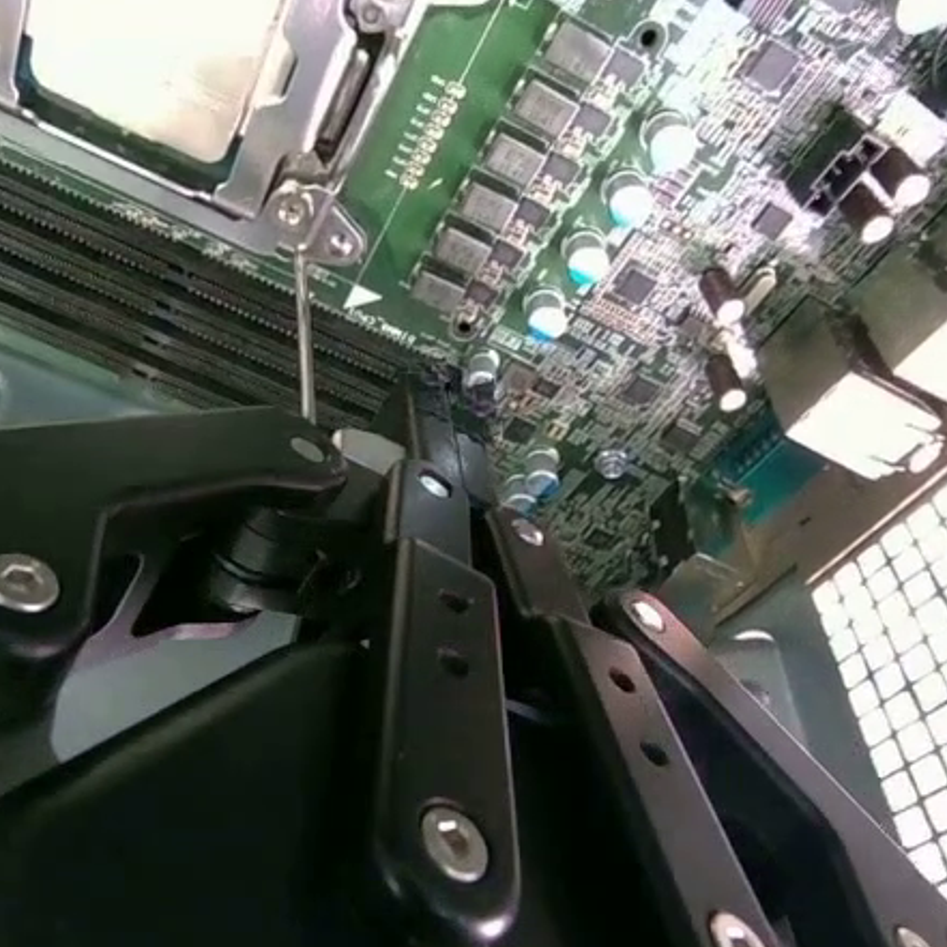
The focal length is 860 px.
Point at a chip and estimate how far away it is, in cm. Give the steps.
Location: (540, 108)
Edges: (519, 94), (569, 124)
Span in pixels = sqrt((569 - 519)**2 + (124 - 94)**2) = 58 px
Actual span ~ 1.0 cm
Depth = focal length * actual span / span in pixels = 860 * 1.0 / 58 = 14.8 cm
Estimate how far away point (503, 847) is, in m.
0.064
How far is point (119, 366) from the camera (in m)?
0.203
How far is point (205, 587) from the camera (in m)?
0.109
